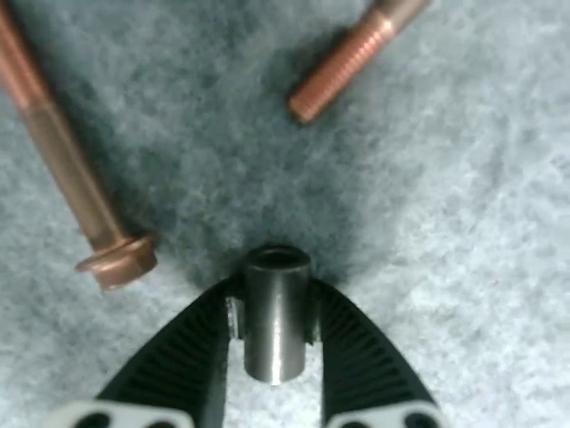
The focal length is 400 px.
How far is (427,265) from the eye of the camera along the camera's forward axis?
13.0cm

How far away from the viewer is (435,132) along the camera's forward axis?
114 millimetres

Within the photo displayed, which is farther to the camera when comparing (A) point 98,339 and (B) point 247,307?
(A) point 98,339

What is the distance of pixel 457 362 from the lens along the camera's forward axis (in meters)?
0.14

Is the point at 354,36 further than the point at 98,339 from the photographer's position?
No

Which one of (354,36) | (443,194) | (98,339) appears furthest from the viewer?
(98,339)

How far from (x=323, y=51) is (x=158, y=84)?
0.151 feet

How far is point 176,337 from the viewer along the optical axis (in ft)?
0.31

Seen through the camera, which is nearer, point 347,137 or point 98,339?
point 347,137

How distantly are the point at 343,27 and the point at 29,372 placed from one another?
16.1 centimetres

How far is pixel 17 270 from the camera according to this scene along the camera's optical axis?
0.13 metres

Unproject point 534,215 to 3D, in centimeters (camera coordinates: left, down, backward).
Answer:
(-7.2, 0.0, -12.3)

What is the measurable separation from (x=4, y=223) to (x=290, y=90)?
0.10m

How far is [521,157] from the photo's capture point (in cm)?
11.6

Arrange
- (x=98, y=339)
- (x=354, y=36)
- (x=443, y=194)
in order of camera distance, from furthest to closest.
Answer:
(x=98, y=339)
(x=443, y=194)
(x=354, y=36)

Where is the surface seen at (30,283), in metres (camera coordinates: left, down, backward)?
(0.089, 0.023, -0.135)

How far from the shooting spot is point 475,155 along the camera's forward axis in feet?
0.38

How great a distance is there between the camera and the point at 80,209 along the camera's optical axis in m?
0.11

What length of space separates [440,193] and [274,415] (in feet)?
0.34

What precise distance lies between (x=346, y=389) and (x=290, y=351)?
0.03 meters

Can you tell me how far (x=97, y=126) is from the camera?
115 millimetres

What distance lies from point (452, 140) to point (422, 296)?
5.2cm

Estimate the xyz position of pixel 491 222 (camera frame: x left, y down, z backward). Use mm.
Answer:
(-60, 2, -124)
